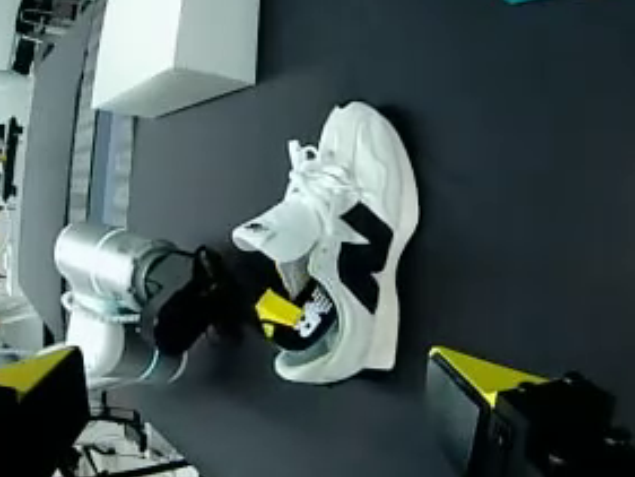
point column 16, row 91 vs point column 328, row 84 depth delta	2873 millimetres
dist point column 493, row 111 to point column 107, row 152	1094 millimetres
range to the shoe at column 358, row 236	450 millimetres
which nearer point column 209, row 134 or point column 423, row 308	point column 423, row 308
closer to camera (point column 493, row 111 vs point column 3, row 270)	point column 493, row 111
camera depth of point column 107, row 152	1204 millimetres
